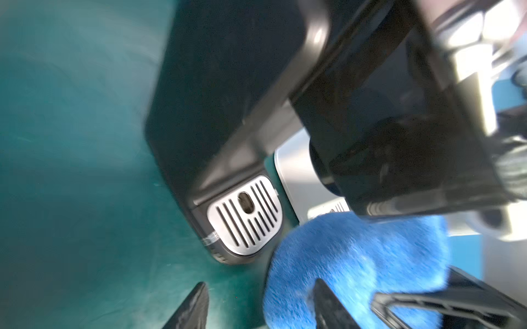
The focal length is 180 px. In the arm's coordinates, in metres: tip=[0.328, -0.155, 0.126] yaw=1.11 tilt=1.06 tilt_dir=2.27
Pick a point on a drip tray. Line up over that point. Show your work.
Drip tray: pixel (245, 216)
Where the gripper would land: (192, 268)
Error right in the image ~ 0.044 m
Error up in the image ~ 0.050 m
Image right, in the arm's axes = (cos(yaw), sin(yaw)) = (cos(1.11), sin(1.11)) = (0.445, 0.896)
Image up, in the arm's axes = (-sin(yaw), cos(yaw)) = (-0.896, 0.445)
Move = error right * image right + error up * image up = 0.044 * (0.445, 0.896) + 0.050 * (-0.896, 0.445) = (-0.025, 0.062) m
Goal = tip + move = (0.328, -0.155) + (-0.025, 0.062) = (0.303, -0.093) m
Length of the move = sqrt((-0.025)**2 + 0.062**2) = 0.067 m
Lined up before moving (within 0.02 m)? 0.067 >= 0.02, so no
